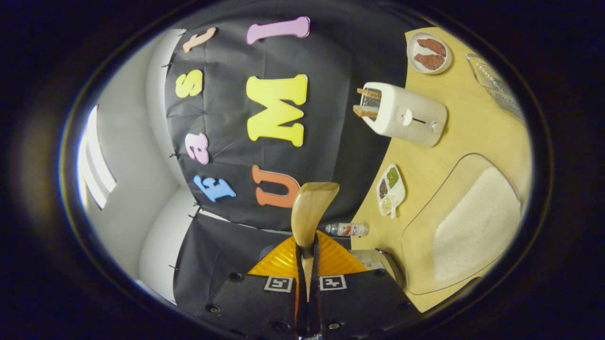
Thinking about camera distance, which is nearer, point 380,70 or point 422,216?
point 422,216

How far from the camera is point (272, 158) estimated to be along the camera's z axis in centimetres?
74.6

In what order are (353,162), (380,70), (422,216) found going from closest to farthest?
(422,216), (380,70), (353,162)

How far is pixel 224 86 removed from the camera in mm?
557

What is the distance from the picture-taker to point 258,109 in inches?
24.20

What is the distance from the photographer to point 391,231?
408mm

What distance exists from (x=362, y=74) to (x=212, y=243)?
155.6 centimetres

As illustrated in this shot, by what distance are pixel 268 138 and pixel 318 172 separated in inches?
12.07

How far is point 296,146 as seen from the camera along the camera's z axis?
686mm

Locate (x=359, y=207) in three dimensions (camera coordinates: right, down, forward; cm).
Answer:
(30.9, 21.7, 78.6)

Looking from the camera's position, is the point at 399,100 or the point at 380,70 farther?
the point at 380,70

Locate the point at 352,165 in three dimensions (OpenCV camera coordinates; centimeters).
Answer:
(22.5, -3.7, 67.8)

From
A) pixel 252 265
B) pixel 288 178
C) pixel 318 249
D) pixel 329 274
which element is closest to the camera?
pixel 329 274

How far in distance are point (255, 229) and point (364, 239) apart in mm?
807

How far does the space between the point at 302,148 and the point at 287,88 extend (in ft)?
1.026

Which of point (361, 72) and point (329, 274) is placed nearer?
point (329, 274)

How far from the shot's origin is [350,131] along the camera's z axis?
589 mm

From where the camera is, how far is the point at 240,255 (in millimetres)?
970

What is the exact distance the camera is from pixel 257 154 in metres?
0.744

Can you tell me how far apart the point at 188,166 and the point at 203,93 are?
1.918 ft

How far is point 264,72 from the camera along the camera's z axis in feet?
1.626

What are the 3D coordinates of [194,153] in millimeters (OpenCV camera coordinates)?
(-702, -141, 788)

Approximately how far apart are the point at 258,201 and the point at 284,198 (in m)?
0.180
